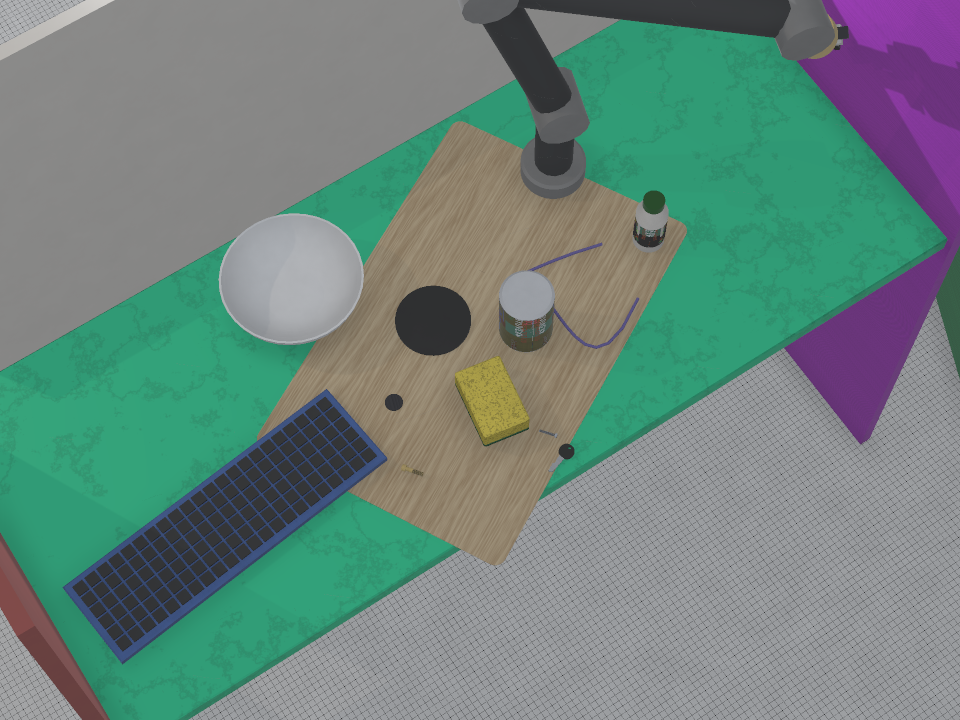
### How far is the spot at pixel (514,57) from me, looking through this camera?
around 2.47 m

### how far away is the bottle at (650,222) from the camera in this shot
around 2.69 m

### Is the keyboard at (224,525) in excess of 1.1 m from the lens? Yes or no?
yes

